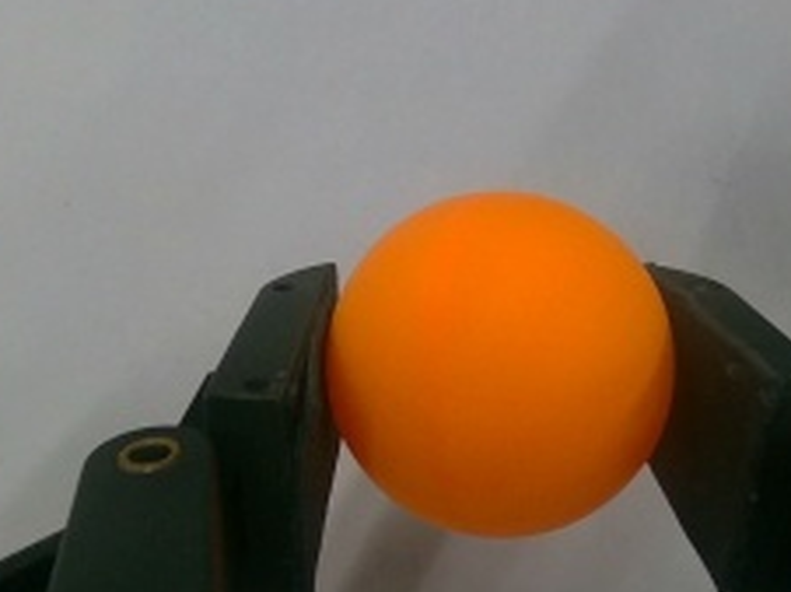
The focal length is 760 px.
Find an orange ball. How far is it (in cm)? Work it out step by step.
Position in the image: (498, 338)
Endpoints: (379, 243), (622, 486)
Apparent span = sqrt((622 - 379)**2 + (486 - 243)**2) = 344 px
Real span ~ 3.9 cm
Depth = focal length * real span / apparent span = 760 * 3.9 / 344 = 8.6 cm
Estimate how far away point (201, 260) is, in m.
0.157
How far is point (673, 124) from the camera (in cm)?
19.1
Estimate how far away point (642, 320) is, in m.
0.086
